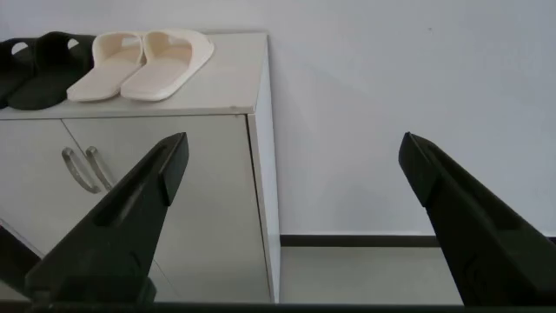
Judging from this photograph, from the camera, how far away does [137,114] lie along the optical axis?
37.5 cm

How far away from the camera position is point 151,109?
0.371 metres

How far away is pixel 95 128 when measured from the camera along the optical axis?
0.392 m

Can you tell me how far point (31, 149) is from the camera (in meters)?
0.428

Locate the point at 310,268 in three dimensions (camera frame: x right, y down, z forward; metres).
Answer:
(0.112, 0.374, 0.943)

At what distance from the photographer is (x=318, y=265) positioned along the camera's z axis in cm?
94.9

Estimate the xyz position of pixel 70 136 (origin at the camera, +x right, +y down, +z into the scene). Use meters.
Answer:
(-0.296, -0.028, 0.405)

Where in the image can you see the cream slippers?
(139, 63)

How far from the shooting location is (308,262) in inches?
37.59

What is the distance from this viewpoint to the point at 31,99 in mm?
375

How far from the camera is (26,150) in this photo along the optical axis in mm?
428
